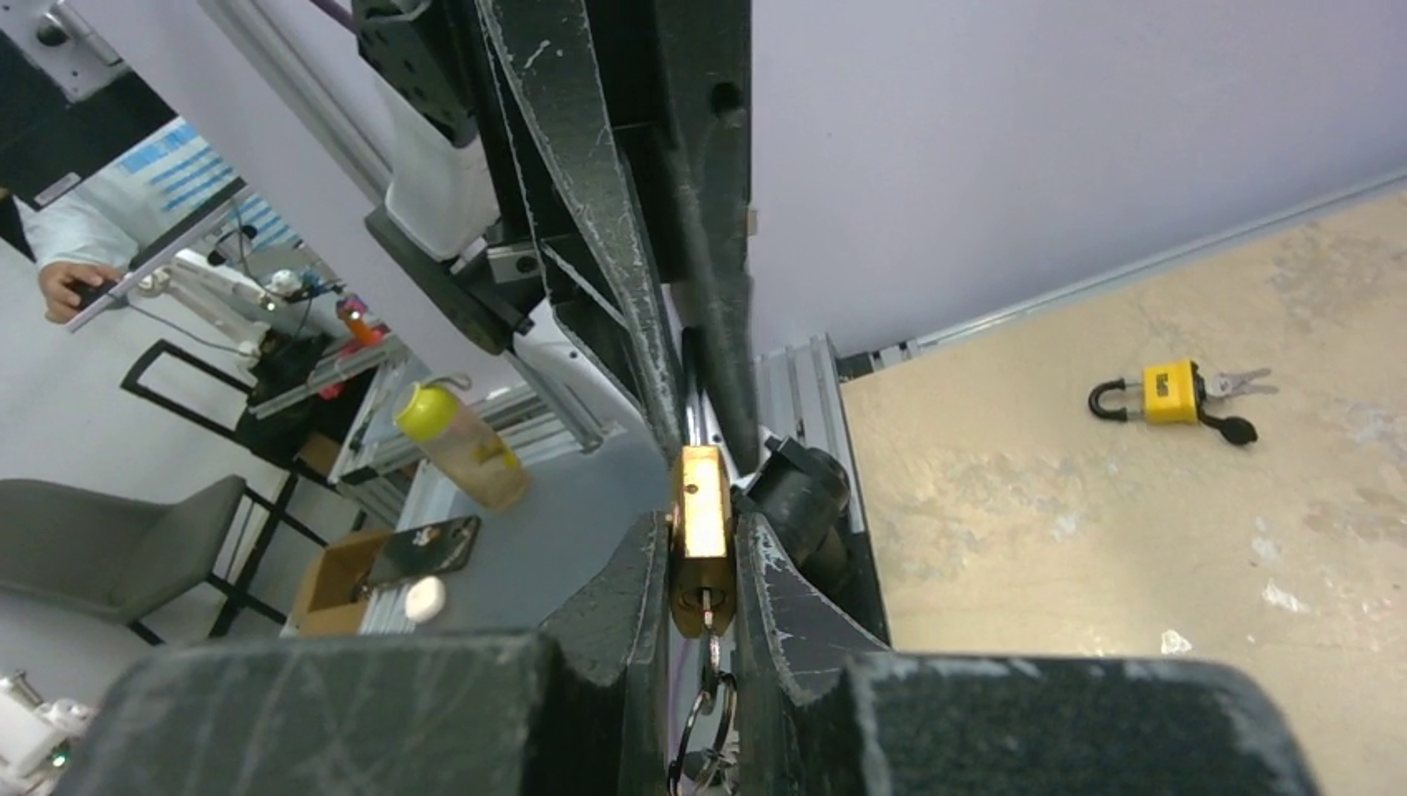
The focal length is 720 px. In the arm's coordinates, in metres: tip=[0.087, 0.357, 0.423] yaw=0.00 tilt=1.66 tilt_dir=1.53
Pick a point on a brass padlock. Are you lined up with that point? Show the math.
Brass padlock: at (697, 499)
Going straight down, the gripper lands at: (707, 535)
Error right in the picture ≈ 0.007 m
Error up in the picture ≈ -0.008 m (as if seen from straight overhead; perspective puts the point's pixel above the landing spot)
Picture right, in the arm's axes = (cos(yaw), sin(yaw)) = (cos(0.00), sin(0.00)) = (1.000, 0.000)
Picture up, in the arm's axes = (-sin(yaw), cos(yaw)) = (0.000, 1.000)
Move = error right · picture right + error up · picture up = 0.007 · (1.000, 0.000) + (-0.008) · (0.000, 1.000) = (0.007, -0.008) m
Target = tip + move = (0.087, 0.357) + (0.007, -0.008) = (0.094, 0.349) m
Distance to move = √(0.007² + (-0.008)²) = 0.011 m
Lined up (within 0.02 m)? 0.011 < 0.02, so yes
